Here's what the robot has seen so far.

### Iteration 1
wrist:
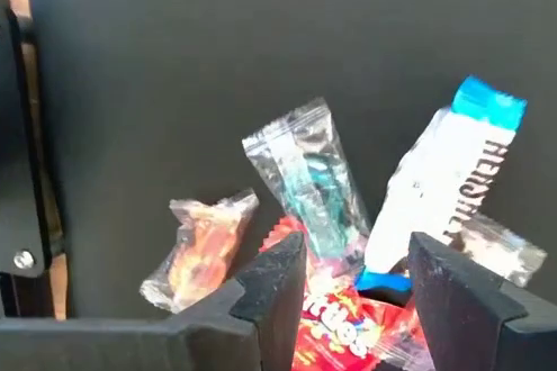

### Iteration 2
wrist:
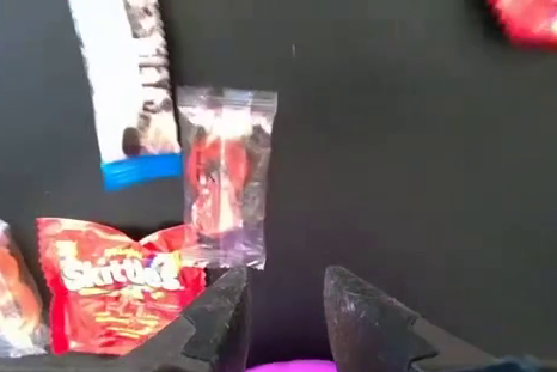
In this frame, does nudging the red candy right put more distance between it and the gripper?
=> Nope
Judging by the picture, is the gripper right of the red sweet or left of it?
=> Left
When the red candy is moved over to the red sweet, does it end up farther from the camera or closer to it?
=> Closer
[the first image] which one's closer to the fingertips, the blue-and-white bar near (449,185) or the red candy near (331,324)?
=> The blue-and-white bar
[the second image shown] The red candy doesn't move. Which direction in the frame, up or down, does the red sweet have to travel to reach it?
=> Down
